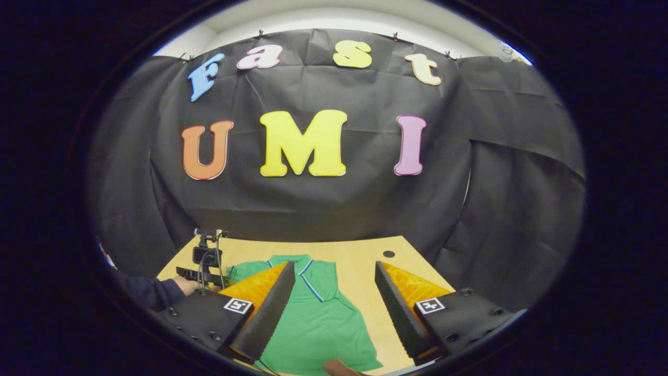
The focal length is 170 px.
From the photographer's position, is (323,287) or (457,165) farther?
(457,165)

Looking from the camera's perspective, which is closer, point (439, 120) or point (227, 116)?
point (227, 116)

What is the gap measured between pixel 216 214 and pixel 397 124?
0.974 metres

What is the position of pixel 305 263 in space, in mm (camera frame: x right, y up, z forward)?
(-113, -317, 599)

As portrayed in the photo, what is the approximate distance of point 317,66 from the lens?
22.44 inches

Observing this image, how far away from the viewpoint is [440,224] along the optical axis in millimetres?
789

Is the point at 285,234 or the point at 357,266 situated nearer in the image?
the point at 357,266

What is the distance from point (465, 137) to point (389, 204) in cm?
63.5

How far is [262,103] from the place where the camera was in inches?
23.10

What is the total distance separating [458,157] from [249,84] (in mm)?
1139

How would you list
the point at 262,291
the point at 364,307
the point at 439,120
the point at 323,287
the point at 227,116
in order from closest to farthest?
1. the point at 262,291
2. the point at 364,307
3. the point at 323,287
4. the point at 227,116
5. the point at 439,120

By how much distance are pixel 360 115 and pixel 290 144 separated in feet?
1.074

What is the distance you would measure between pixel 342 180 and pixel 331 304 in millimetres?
532

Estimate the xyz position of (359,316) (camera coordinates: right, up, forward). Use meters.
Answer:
(0.070, -0.392, 0.343)

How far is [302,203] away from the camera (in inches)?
27.63

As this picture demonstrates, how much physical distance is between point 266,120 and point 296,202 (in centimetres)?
42.1

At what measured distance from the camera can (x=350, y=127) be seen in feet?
2.134

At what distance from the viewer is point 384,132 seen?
0.663 m

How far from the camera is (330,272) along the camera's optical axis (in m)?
0.556

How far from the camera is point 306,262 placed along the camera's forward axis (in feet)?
2.006

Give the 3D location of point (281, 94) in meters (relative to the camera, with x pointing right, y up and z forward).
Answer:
(-0.233, 0.489, 0.586)

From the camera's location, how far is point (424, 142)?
0.678 meters

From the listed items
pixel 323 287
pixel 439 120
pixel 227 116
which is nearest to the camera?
pixel 323 287
